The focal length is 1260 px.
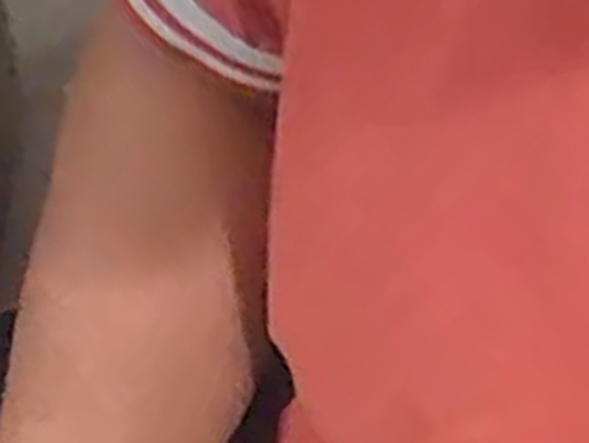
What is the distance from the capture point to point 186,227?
36.7cm

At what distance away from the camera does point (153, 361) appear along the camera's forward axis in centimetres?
36.2

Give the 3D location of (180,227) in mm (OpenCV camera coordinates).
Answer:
(-33, 2, 367)

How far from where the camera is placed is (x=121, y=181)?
14.64 inches

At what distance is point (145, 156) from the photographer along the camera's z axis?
371mm

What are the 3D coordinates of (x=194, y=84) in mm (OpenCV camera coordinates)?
(-30, -40, 372)

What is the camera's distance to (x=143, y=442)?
35.9 centimetres

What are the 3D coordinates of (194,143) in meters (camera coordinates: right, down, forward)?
(-0.029, -0.023, 0.371)

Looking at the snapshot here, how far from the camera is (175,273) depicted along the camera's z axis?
366 millimetres

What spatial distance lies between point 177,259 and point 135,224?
0.63 inches

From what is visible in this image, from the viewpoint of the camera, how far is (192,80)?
0.372 meters

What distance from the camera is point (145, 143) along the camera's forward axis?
372 mm

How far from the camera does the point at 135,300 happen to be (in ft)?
1.193
